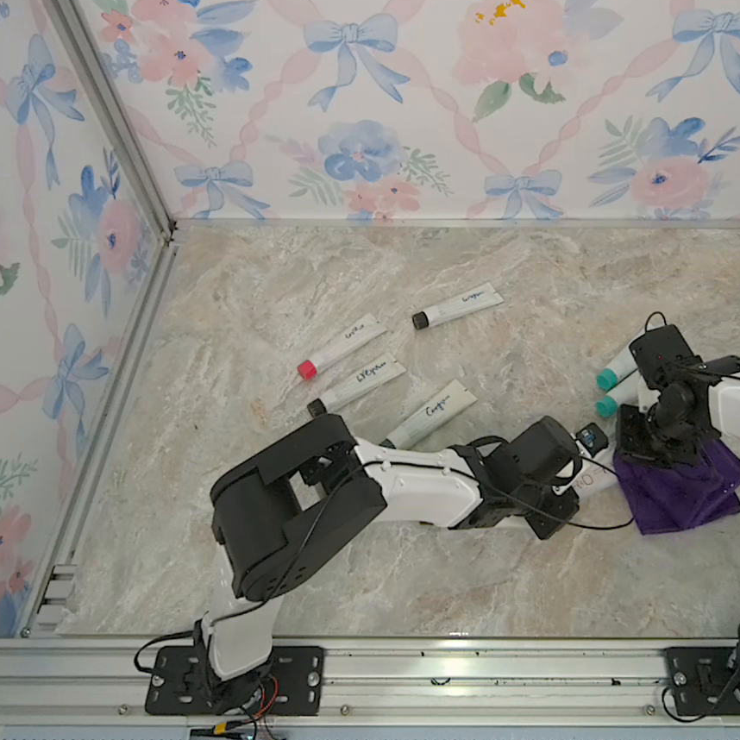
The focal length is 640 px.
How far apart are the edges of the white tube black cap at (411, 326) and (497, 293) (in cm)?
16.5
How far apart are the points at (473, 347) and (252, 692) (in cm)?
57.1
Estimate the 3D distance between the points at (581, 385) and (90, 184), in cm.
84.5
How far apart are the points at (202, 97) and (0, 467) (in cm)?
61.7
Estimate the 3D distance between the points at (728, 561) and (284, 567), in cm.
64.3
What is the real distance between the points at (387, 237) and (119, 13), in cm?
55.3
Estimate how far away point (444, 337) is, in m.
1.067
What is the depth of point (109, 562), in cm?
84.4
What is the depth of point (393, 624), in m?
0.801
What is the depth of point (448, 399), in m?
0.986
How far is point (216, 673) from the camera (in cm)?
62.2
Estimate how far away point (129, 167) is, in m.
1.126
